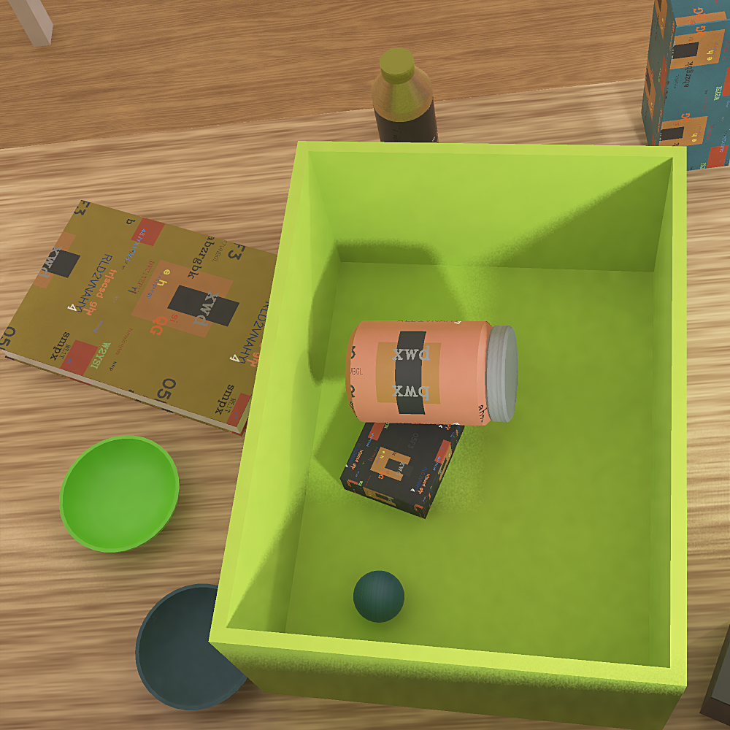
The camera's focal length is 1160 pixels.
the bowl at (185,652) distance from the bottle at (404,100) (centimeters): 50.5
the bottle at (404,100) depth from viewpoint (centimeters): 102.0
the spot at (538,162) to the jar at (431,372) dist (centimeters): 18.4
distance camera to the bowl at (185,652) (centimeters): 91.7
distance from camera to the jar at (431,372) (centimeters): 87.0
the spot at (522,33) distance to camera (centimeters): 219.2
